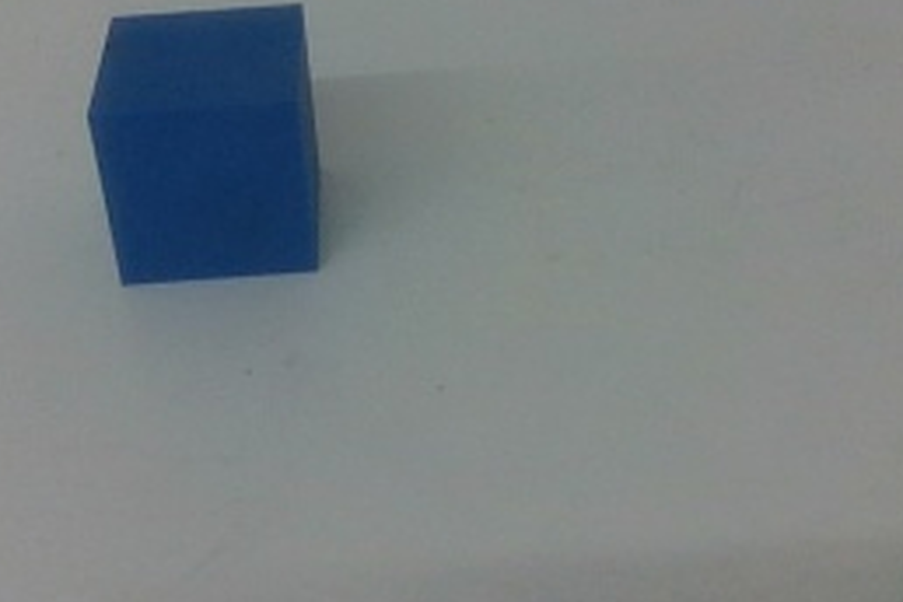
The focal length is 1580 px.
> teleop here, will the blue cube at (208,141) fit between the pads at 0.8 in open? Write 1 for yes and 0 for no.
0
